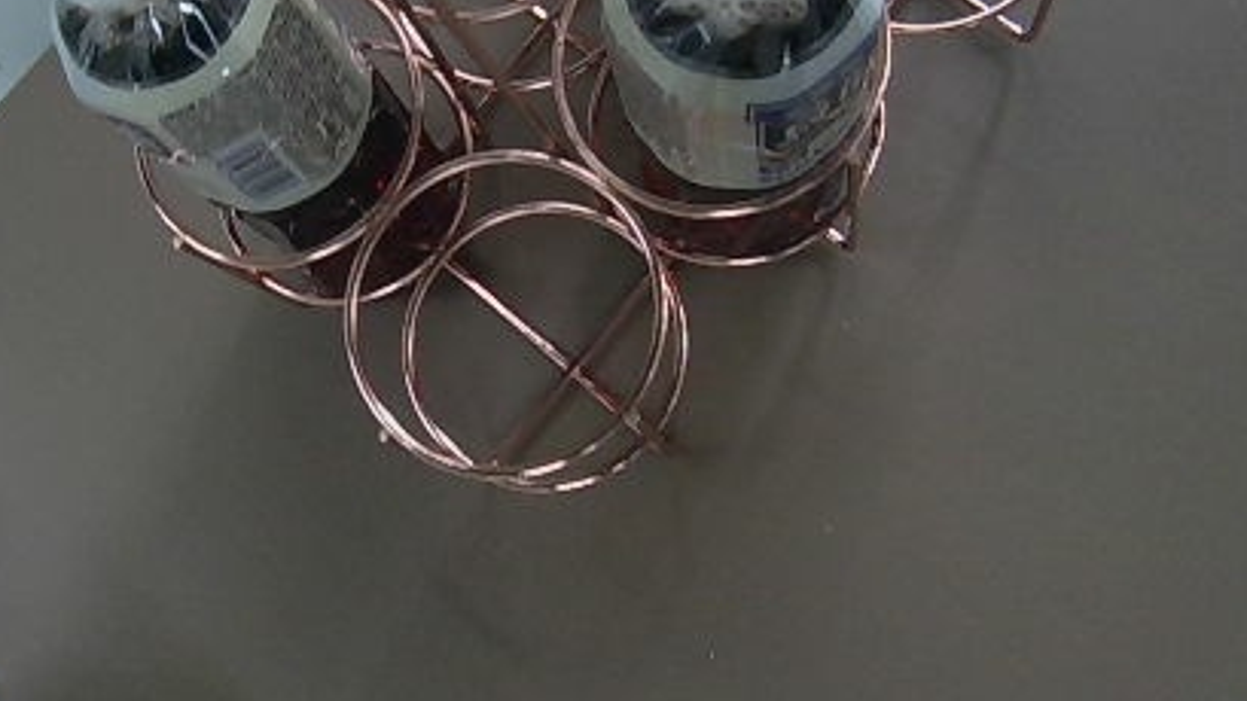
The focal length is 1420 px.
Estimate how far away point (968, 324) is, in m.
0.449
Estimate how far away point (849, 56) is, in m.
0.303
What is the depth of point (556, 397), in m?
0.477
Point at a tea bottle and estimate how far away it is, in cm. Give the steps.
Position in the image: (745, 10)
Edges: (602, 9), (882, 9)
Span in the image = 882 - 602 = 280 px
True span: about 5.9 cm
Distance = focal length * true span / span in the image = 1420 * 5.9 / 280 = 29.9 cm
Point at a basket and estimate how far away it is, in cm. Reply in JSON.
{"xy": [672, 321], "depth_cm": 46.9}
